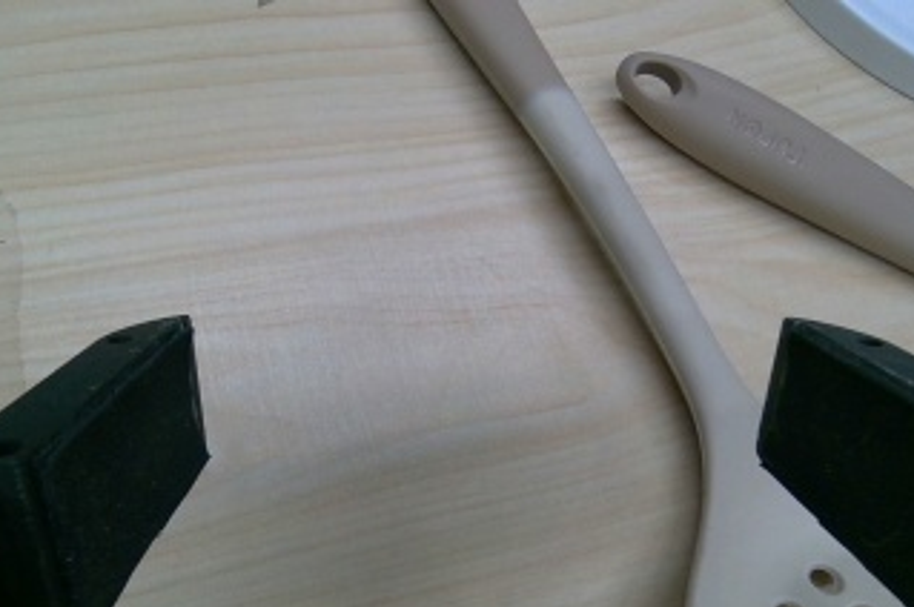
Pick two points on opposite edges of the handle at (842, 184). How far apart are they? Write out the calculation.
Physical size ≈ 2.1 cm
Opposite edges: (819, 224), (859, 155)
Size in the image = sqrt((859 - 819)^2 + (224 - 155)^2) = 80 px
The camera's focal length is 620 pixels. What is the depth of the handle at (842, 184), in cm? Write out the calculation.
Distance = focal length * physical size / size in the image = 620 * 2.1 / 80 = 16.3 cm
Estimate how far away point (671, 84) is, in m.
0.179
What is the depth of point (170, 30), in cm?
18.8
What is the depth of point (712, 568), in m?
0.137
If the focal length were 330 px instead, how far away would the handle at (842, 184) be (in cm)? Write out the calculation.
Distance = focal length * physical size / size in the image = 330 * 2.1 / 80 = 8.7 cm
